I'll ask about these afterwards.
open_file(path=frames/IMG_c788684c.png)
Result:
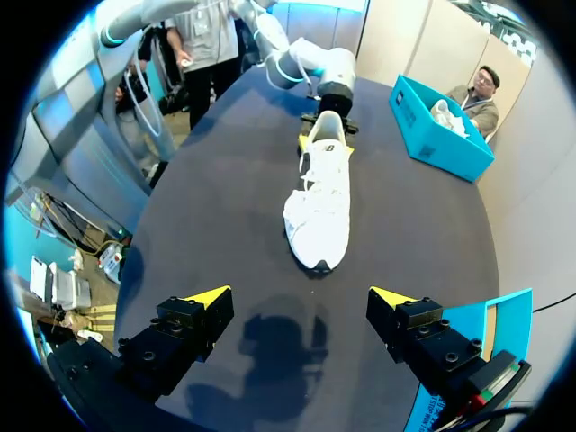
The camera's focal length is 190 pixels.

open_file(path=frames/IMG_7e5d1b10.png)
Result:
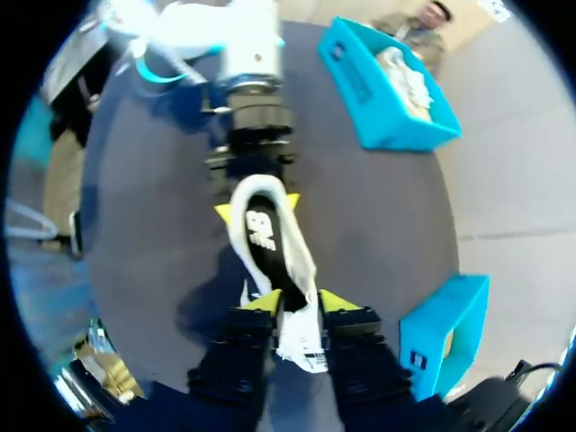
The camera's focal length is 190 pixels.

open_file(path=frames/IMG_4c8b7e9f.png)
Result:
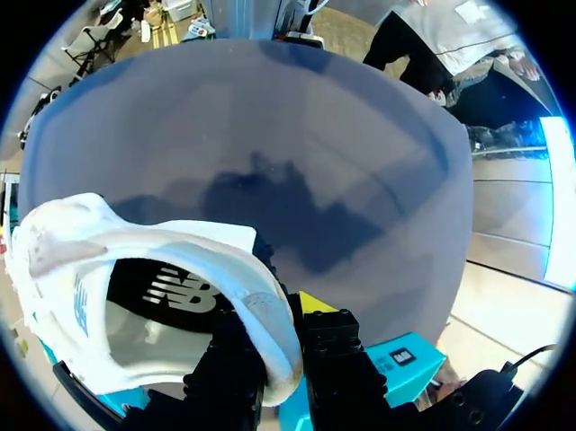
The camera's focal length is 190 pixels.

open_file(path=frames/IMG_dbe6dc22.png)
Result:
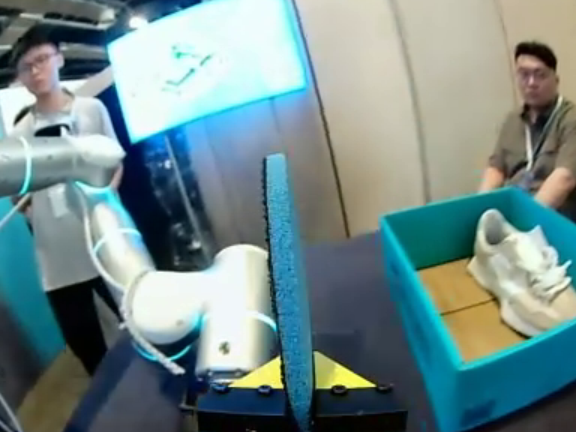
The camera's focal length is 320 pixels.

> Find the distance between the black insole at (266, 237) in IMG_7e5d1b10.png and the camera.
10.2 inches.
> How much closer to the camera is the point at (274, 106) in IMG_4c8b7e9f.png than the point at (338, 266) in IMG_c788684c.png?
1.9 inches.
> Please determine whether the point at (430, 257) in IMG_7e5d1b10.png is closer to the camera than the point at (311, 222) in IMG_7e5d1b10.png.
No.
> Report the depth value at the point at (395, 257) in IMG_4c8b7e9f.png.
13.0 inches.
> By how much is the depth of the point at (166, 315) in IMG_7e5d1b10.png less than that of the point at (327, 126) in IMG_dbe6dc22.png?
60.0 inches.
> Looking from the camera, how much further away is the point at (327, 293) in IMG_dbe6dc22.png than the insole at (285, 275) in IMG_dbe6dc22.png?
21.0 inches.
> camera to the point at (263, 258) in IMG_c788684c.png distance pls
12.2 inches.
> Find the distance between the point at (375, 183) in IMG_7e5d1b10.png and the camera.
14.9 inches.
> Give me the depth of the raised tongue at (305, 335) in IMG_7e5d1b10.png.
9.3 inches.
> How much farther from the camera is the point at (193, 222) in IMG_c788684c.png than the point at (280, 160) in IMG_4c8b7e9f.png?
2.1 inches.
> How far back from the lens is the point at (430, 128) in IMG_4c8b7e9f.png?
13.0 inches.
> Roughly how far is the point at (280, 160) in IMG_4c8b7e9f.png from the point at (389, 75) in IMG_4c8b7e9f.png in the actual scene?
14.2 inches.
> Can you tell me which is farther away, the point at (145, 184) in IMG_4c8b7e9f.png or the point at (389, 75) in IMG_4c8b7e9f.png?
The point at (389, 75) in IMG_4c8b7e9f.png.
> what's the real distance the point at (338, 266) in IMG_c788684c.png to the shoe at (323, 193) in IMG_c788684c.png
5.0 inches.
